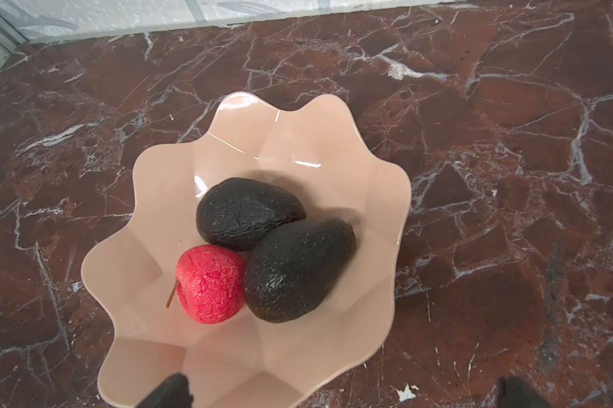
Right now, the fruit bowl at (254,365) is 17.7 centimeters from the gripper tips.
The remaining forward travel before the fingers are even with the avocado at (298,260) is 13.1 centimeters.
For the fingers to line up with the avocado at (298,260), the hand should shift 2.5 centimeters to the left.
